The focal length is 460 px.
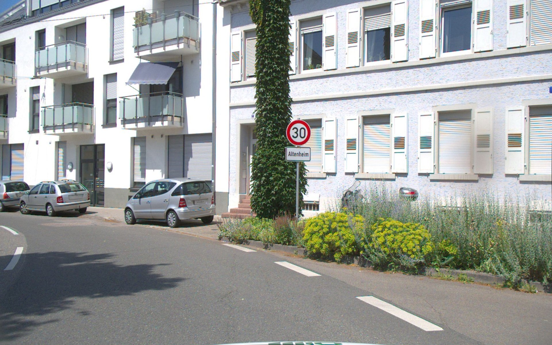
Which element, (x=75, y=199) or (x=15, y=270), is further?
(x=75, y=199)

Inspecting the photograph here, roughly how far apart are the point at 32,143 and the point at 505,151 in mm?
24981

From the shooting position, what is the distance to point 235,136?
62.1 feet

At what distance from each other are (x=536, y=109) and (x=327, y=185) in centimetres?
695

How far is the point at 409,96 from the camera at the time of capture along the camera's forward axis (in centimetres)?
1522

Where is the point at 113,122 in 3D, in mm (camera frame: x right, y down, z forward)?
(-8533, -2301, 23666)

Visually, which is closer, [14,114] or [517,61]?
[517,61]

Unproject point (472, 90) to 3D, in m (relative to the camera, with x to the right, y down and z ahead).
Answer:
(5.88, -2.32, 14.20)

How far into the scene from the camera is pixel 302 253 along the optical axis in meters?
9.77

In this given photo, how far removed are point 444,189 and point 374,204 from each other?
6.74 meters

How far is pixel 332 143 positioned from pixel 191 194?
5245 mm

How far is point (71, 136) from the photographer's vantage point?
25025 mm

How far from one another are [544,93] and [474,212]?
6243 millimetres

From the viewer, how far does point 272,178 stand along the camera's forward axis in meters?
11.7

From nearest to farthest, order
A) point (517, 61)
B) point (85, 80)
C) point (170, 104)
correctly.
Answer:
point (517, 61)
point (170, 104)
point (85, 80)

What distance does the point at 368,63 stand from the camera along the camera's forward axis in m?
16.2

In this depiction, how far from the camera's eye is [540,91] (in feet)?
43.5

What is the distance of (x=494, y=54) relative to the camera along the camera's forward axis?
1388 cm

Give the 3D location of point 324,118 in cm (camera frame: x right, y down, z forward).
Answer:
(158, -179, 1685)

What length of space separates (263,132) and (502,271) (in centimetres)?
667

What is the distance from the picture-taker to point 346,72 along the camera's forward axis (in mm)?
16376

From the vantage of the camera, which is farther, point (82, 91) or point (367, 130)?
point (82, 91)

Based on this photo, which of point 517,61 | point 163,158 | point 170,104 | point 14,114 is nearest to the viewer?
point 517,61
